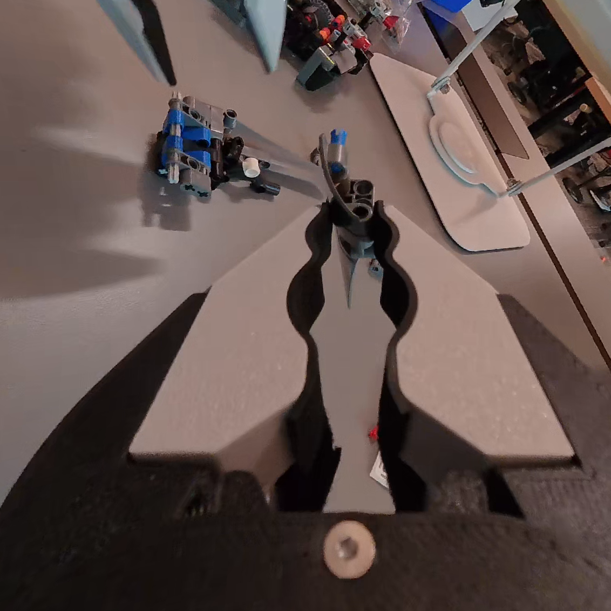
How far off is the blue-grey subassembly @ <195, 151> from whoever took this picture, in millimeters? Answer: Its depth is about 213 millimeters.
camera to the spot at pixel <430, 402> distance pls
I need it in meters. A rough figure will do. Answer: 0.07 meters, roughly.
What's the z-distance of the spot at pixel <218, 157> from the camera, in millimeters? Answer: The camera is 225 millimeters from the spot at pixel <218, 157>.
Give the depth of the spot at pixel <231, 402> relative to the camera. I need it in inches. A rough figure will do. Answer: About 3 inches from the camera.
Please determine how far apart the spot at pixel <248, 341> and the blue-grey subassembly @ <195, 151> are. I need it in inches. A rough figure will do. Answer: It comes to 6 inches.
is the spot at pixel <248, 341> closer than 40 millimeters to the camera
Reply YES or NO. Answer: NO
